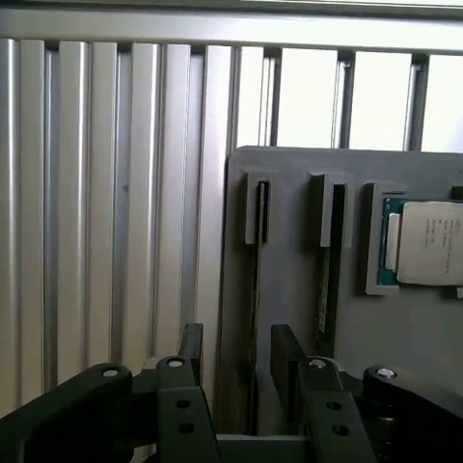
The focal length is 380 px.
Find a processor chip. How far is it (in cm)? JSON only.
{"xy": [437, 231], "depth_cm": 19.0}
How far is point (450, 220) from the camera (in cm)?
18.9
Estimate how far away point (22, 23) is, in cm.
20.9
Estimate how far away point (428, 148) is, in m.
0.207
